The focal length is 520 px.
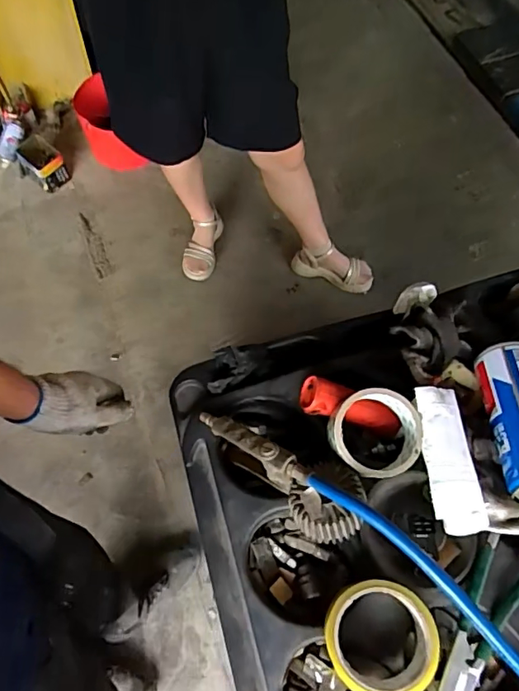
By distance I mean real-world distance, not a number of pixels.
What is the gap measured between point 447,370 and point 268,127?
1.00 meters

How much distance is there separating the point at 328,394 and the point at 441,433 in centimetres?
11.5

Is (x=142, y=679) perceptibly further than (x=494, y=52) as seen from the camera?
No

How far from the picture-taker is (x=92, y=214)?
5.773ft

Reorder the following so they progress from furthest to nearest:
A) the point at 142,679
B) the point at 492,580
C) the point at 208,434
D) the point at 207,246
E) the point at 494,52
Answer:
the point at 494,52
the point at 207,246
the point at 142,679
the point at 208,434
the point at 492,580

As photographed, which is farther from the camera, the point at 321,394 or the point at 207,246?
the point at 207,246

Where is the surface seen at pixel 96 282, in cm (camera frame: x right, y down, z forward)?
(-52.2, -20.2, 165.9)

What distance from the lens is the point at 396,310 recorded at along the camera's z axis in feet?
2.16

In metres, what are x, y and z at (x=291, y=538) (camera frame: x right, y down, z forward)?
(0.035, 0.211, 0.566)

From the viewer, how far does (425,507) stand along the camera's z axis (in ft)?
1.72

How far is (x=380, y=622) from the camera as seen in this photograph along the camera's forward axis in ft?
1.59

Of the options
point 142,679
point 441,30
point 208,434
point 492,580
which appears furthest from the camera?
point 441,30

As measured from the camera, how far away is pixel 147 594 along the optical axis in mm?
1139

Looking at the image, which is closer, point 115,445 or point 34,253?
point 115,445

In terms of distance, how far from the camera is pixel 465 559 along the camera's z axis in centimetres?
50.8

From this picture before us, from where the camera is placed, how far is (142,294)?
1.65 metres

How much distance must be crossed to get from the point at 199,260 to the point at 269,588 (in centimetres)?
122.4

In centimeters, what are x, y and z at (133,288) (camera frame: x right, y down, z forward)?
(-40.4, -18.2, 165.3)

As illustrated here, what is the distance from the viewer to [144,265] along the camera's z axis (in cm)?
176.6

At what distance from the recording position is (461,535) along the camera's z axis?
1.602ft

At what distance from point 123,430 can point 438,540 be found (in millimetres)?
1056

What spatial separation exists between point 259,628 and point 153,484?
2.887 feet

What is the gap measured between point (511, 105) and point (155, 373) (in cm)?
176.6
